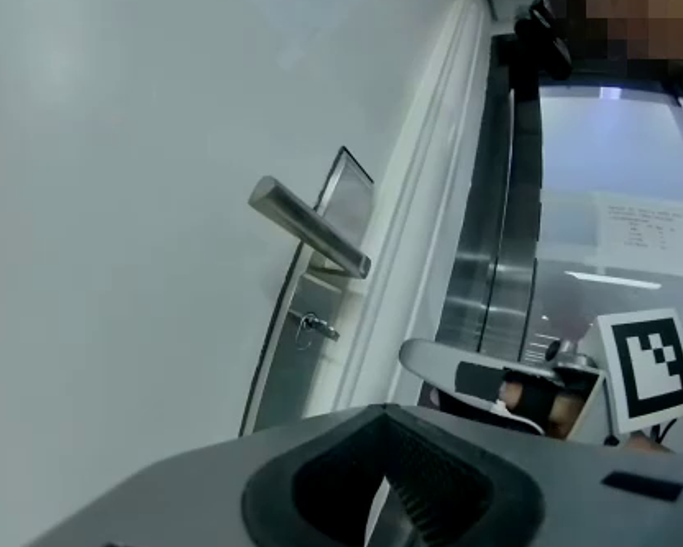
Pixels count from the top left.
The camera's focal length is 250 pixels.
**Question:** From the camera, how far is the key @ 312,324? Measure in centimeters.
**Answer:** 25.5 cm

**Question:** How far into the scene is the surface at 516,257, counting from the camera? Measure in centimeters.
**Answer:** 55.7 cm

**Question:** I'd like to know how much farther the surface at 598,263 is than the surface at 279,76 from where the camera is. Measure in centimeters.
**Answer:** 22.5 cm

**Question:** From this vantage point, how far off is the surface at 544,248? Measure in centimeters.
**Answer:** 52.4 cm

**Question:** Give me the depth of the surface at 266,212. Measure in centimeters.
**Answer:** 15.3 cm

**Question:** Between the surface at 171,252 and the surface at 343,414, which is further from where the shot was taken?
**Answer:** the surface at 171,252

